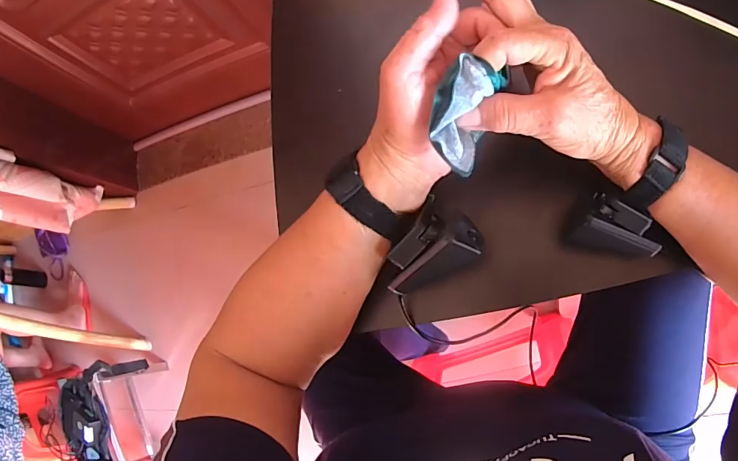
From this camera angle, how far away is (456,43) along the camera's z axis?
0.872ft

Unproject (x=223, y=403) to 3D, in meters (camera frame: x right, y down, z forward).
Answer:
(-0.099, 0.113, 0.276)

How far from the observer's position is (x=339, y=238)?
0.301 m

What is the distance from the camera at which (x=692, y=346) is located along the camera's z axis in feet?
1.109

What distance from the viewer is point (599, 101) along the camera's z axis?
9.25 inches

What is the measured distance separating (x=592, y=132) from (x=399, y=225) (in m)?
0.139

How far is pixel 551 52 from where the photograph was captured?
0.234 meters

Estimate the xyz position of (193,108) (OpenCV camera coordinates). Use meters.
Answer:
(-0.547, -0.353, 1.293)

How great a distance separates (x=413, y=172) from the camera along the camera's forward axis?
290mm

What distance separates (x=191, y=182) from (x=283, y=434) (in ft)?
3.900

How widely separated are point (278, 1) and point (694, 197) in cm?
42.3

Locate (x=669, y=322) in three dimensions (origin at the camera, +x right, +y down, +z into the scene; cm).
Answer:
(25.9, 8.9, 33.5)

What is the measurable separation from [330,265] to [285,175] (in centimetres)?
13.5

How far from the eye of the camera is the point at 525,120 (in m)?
0.241

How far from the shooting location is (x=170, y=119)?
4.353 ft

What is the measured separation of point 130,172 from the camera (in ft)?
4.618
